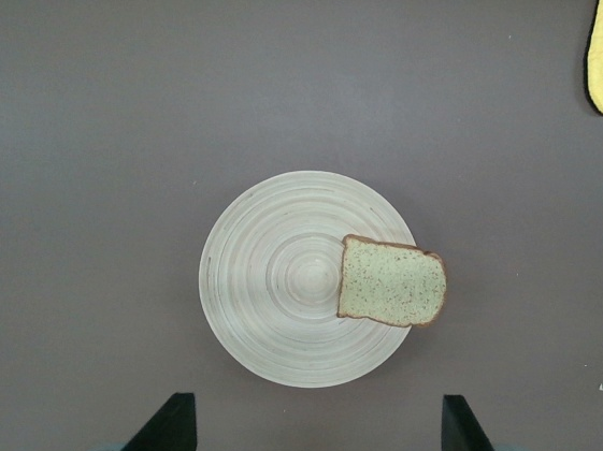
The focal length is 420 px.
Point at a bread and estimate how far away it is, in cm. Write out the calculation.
Pixel: (392, 286)
Edges: (341, 275), (445, 292)
Size in pixels = sqrt((445 - 341)^2 + (292 - 275)^2) = 105 px
Actual size ≈ 13.9 cm
Depth = focal length * actual size / size in pixels = 420 * 13.9 / 105 = 55.6 cm
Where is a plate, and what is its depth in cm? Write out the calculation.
Pixel: (271, 261)
Edges: (298, 387), (312, 171)
Size in pixels = sqrt((312 - 298)^2 + (387 - 171)^2) = 216 px
Actual size ≈ 29.8 cm
Depth = focal length * actual size / size in pixels = 420 * 29.8 / 216 = 57.9 cm
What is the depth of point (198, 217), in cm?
58.1
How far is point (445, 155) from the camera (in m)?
0.574
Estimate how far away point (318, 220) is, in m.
0.568
